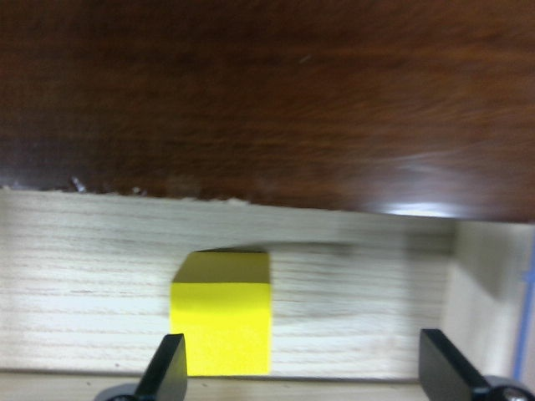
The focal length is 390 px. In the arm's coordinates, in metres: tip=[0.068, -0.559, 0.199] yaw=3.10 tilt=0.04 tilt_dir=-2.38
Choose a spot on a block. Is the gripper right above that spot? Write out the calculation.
Block: at (221, 322)
Spot straight below the gripper: (287, 284)
Offset right in the picture ≈ -0.036 m
Offset up in the picture ≈ -0.002 m
Picture right, in the arm's axes = (cos(yaw), sin(yaw)) = (cos(3.10), sin(3.10)) = (-0.999, 0.042)
Picture up, in the arm's axes = (-sin(yaw), cos(yaw)) = (-0.042, -0.999)
Move = offset right × picture right + offset up × picture up = -0.036 × (-0.999, 0.042) + (-0.002) × (-0.042, -0.999) = (0.036, 0.000) m
Target = tip + move = (0.068, -0.559) + (0.036, 0.000) = (0.104, -0.559) m
Distance to move = √(0.036² + 0.000²) = 0.036 m
Lined up (within 0.02 m)? 0.036 ≥ 0.02, so no
